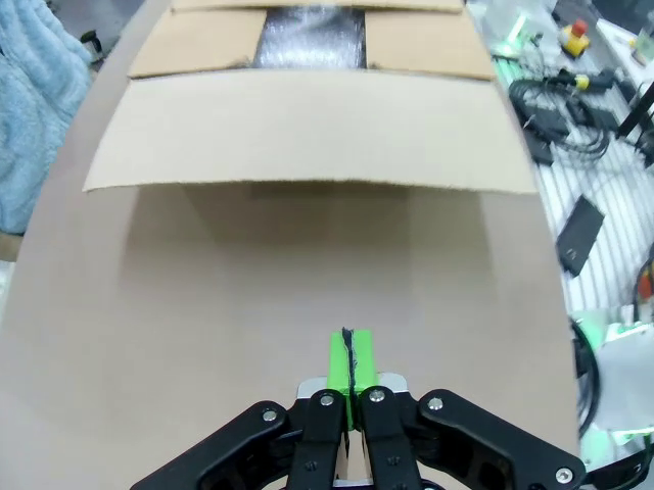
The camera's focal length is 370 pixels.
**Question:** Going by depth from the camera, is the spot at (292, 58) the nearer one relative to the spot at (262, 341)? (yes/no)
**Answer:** No.

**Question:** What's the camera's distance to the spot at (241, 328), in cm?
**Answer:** Approx. 30.3 centimetres.

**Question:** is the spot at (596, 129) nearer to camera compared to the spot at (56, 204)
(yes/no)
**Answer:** No.

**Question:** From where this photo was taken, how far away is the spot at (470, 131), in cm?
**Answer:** Approx. 26.4 centimetres.

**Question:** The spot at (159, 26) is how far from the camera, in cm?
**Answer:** Approx. 33.2 centimetres.

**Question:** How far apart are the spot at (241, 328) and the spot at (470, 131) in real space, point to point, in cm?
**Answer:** Approx. 24.6 centimetres.

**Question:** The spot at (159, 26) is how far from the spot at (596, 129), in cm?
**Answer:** Approx. 80.2 centimetres.

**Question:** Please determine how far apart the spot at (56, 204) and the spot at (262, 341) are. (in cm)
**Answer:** Approx. 29.6 centimetres.

